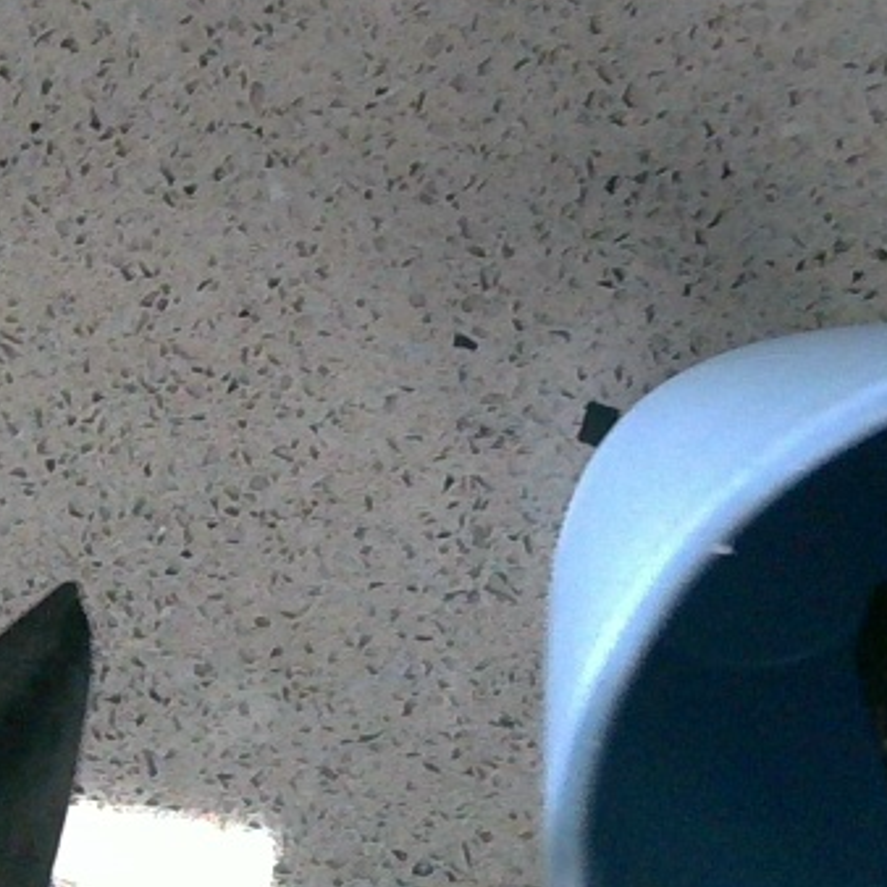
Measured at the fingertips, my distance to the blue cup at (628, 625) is 3.7 centimetres.
